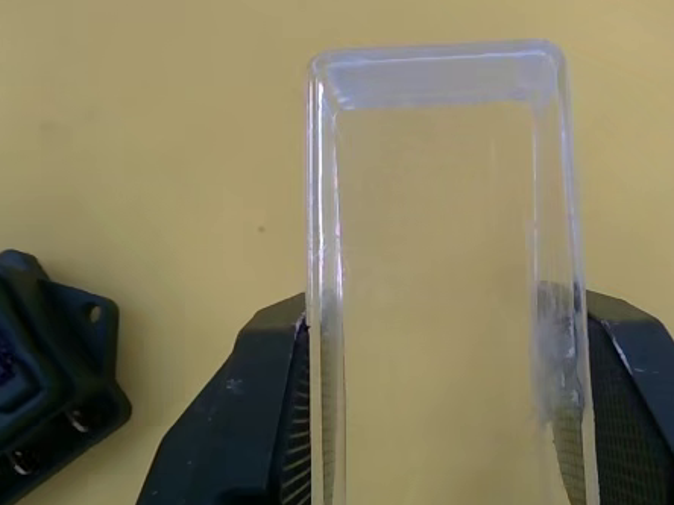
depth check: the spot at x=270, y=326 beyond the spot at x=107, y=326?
No
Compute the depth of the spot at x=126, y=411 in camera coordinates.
14.1 cm
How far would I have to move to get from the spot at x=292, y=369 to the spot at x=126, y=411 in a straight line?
8.5 cm
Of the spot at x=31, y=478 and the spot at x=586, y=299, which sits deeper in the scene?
The spot at x=31, y=478
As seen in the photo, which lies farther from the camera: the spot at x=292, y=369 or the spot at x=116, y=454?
The spot at x=116, y=454
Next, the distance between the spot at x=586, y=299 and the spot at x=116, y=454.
11.7 cm
